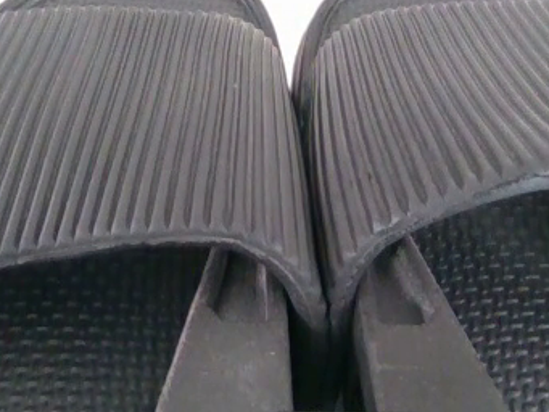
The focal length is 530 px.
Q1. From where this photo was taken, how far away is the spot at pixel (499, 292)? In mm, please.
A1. 102 mm from the camera.

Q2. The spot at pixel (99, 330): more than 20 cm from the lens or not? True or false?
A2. False.

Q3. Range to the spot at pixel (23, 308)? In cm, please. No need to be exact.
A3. 10 cm, roughly.

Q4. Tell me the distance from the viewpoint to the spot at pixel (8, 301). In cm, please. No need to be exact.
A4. 10 cm.

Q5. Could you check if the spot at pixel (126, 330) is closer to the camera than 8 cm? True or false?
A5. False.

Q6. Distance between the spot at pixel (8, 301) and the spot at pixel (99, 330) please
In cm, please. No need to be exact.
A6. Close to 2 cm.

